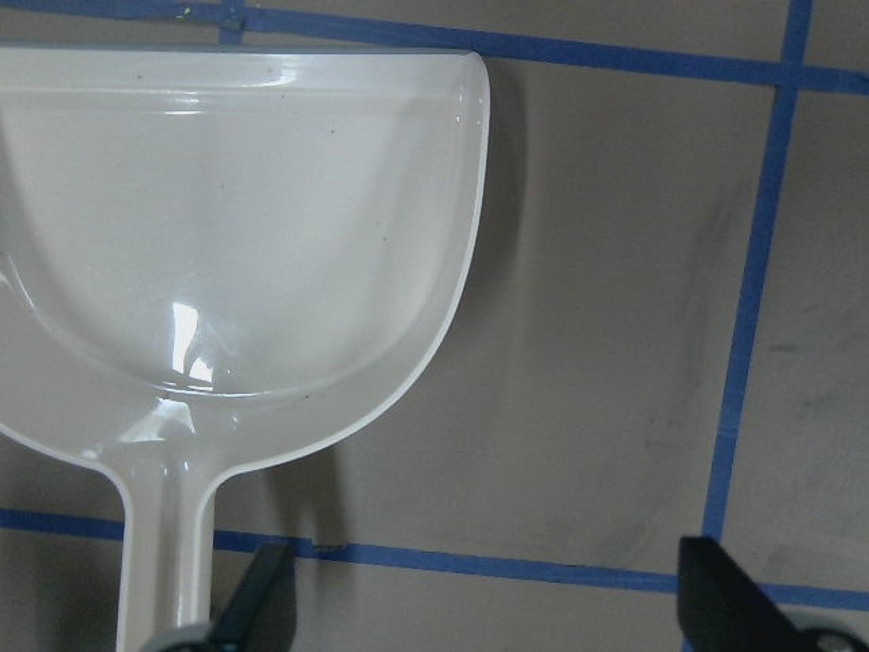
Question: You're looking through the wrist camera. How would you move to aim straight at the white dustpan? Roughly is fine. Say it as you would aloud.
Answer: Left by one hundred two millimetres; up by eighty-eight millimetres

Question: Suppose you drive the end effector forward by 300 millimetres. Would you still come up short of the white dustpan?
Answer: No

